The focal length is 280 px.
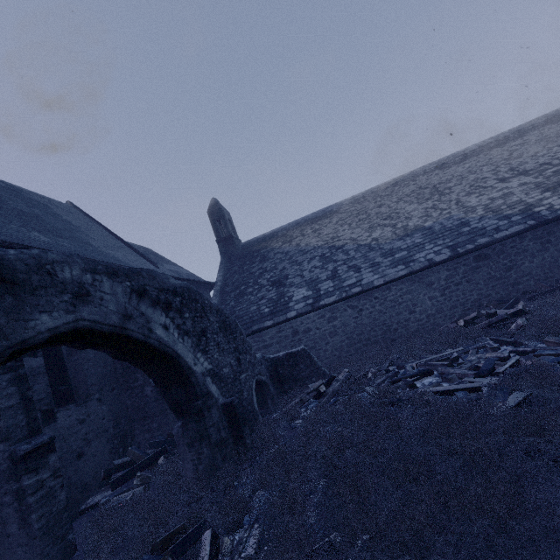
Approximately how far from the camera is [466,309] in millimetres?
11461

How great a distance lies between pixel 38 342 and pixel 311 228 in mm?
15838

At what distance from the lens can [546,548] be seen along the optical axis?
2.38 m

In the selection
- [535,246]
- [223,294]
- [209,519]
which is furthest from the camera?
[223,294]

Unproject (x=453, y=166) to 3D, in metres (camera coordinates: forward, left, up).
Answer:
(17.30, -10.73, 7.00)

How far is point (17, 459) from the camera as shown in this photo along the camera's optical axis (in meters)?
5.14

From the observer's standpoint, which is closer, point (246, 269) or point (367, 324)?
point (367, 324)

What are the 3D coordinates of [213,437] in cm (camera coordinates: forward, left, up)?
(583, 138, -329)

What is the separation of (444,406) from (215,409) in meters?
4.59

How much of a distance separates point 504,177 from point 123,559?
63.9 feet

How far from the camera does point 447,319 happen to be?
11555 mm

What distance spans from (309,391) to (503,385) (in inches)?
191

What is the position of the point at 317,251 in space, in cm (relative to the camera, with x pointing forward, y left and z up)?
(1568, -208, 159)

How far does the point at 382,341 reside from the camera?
11.9 m

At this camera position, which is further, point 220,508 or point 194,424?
point 194,424

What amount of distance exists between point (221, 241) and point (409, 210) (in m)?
12.1

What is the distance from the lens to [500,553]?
252 centimetres

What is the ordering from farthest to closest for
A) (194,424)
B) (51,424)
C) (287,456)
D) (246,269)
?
(246,269), (51,424), (194,424), (287,456)

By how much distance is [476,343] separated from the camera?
8.65 meters

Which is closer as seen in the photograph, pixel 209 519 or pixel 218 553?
pixel 218 553

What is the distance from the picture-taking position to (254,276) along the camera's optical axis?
16250 mm

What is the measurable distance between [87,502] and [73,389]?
118 inches

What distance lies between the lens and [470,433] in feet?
12.6
